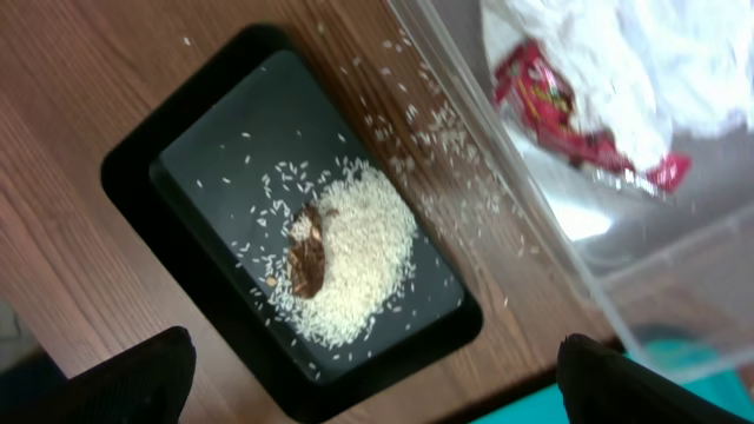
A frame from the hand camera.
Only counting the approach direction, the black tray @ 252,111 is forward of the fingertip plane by 23.1 cm.
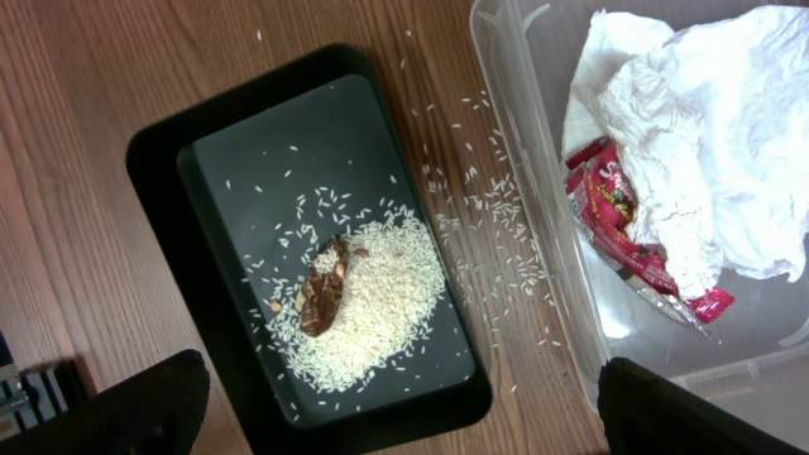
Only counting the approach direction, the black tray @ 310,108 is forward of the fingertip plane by 23.4 cm.
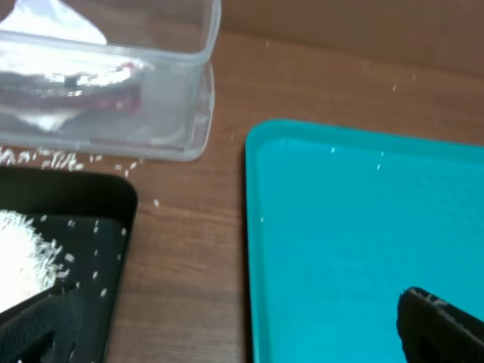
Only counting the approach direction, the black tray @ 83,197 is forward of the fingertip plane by 14.1 cm.
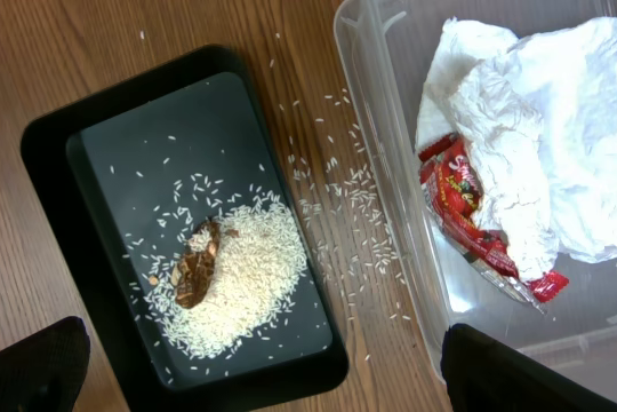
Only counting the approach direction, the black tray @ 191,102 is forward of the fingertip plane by 23.6 cm.
